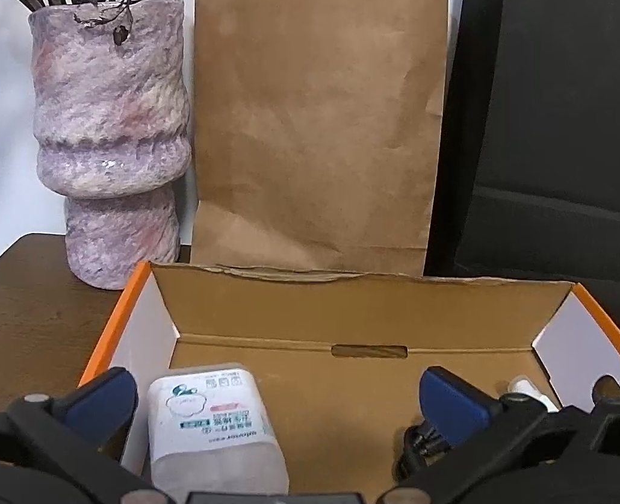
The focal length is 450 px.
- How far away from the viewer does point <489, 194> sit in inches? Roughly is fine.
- 12 in.
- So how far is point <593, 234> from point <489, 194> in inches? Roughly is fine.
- 4 in.
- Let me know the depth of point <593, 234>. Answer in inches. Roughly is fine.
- 13 in.
